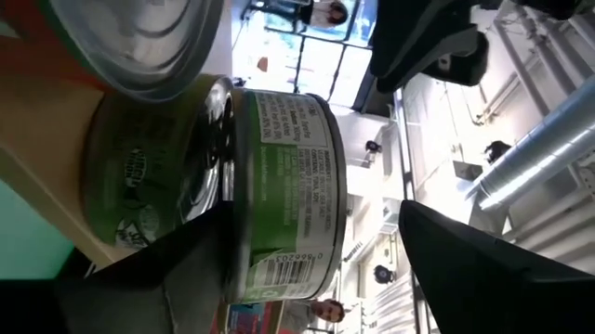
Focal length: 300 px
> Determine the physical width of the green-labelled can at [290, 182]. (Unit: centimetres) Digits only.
3.6
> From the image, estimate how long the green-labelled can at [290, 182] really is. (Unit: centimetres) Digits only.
7.5
